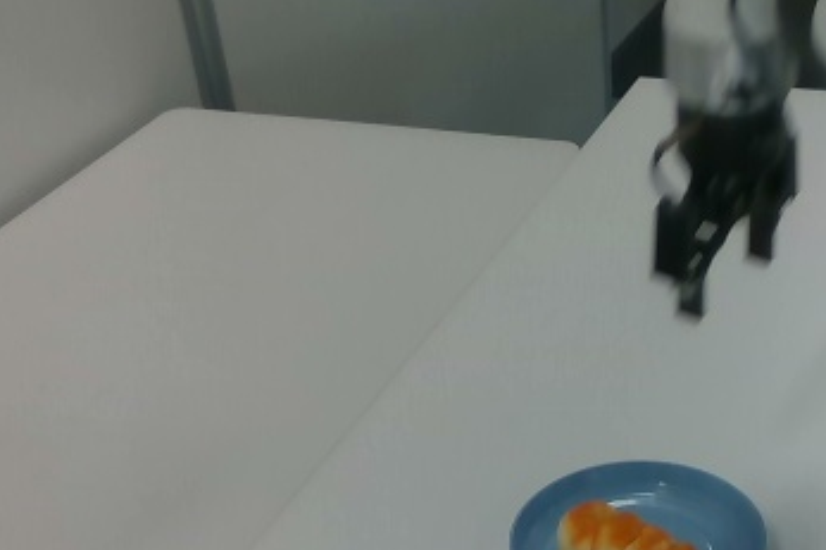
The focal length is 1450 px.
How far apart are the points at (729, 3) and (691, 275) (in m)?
0.197
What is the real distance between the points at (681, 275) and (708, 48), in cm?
15.7
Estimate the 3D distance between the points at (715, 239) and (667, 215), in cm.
4.4
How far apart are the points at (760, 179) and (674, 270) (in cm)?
9.1
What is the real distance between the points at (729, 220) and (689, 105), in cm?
9.0
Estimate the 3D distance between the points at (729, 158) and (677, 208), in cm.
4.8
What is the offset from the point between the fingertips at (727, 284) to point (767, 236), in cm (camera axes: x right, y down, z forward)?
3.1, -3.7, 0.7
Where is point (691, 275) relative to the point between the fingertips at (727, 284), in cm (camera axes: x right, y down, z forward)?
-3.3, 0.1, -6.1
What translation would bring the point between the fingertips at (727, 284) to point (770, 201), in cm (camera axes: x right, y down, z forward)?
2.7, -5.6, -3.5
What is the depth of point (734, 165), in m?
0.980
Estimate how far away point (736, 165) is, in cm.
98.0
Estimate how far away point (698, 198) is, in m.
0.998
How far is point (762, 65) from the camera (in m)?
0.928
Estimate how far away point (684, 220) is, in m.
0.983
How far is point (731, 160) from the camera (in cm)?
97.8
